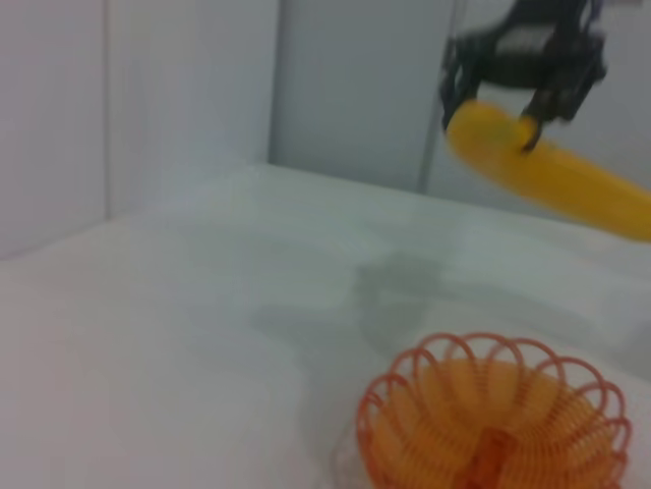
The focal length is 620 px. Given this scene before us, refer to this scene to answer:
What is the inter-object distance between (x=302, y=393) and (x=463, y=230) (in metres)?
0.385

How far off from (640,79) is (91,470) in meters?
0.726

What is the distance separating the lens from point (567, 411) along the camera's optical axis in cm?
34.4

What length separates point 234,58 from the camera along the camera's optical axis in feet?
2.520

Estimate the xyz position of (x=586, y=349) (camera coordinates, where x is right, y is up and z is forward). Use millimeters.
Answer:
(205, -78, 478)

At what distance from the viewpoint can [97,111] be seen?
0.574 metres

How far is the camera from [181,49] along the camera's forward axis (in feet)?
2.183

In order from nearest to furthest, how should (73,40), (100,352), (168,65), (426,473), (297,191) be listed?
(426,473) < (100,352) < (73,40) < (168,65) < (297,191)

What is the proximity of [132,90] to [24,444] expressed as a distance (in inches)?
15.16

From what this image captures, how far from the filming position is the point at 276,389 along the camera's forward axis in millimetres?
389

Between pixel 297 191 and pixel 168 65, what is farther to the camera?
pixel 297 191

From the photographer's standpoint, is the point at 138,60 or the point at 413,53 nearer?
the point at 138,60

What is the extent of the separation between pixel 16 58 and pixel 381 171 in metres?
0.506

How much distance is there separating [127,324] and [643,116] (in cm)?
64.9

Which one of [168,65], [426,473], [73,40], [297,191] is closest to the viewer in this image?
[426,473]

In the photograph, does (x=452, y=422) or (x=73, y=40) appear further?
(x=73, y=40)

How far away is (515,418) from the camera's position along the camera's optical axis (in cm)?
35.8

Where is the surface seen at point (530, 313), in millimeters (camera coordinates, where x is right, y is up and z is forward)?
(179, -56, 528)

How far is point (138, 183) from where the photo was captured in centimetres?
65.9

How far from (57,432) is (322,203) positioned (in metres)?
0.472

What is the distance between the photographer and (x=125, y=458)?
32.1cm

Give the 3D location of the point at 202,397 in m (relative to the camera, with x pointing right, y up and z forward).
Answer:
(-0.070, -0.091, 0.375)

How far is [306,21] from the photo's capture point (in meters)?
0.844
